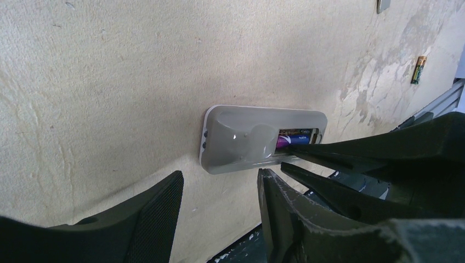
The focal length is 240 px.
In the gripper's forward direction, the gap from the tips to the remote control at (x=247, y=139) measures 0.026 meters.
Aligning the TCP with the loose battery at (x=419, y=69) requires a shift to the right.
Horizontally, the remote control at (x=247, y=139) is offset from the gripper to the right.
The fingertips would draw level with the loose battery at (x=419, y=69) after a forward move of 0.239 meters.
